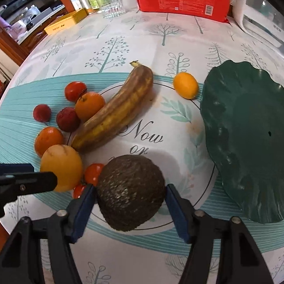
Q1. Report the point-to-point distance between the dark avocado at (129, 193) and the spot at (202, 195). I need it in millimetres.
A1. 92 millimeters

Q2. closer one? the dark avocado at (129, 193) / the spot at (229, 73)
A2. the dark avocado at (129, 193)

Q3. Say which is nearer to the lens: the spot at (181, 210) or the spot at (202, 195).
A3. the spot at (181, 210)

Q4. Which is at less depth: the spot at (150, 223) or the spot at (36, 163)?
A4. the spot at (150, 223)

Q5. What is the distance between the spot at (181, 210) and the spot at (36, 163), measured point to point? I need it in millimetres.
A5. 219 millimeters

Q6. Give an estimate of the distance between the spot at (150, 223) and the spot at (88, 105). I need it in millimetres.
A6. 155 millimeters

